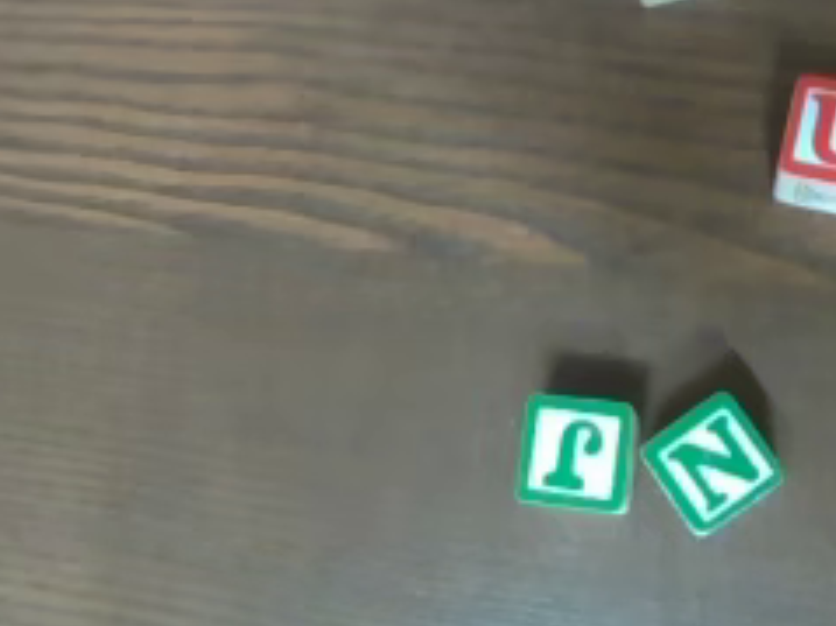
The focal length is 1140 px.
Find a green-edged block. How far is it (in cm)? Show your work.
Location: (711, 463)
Endpoints: (681, 417), (743, 510)
Span in pixels = √((743 - 681)² + (510 - 417)²) = 112 px
Physical span ≈ 3.0 cm
Depth = focal length × physical span / span in pixels = 1140 × 3.0 / 112 = 30.5 cm
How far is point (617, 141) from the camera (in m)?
0.362
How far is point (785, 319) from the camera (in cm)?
34.3
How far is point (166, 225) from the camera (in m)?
0.379
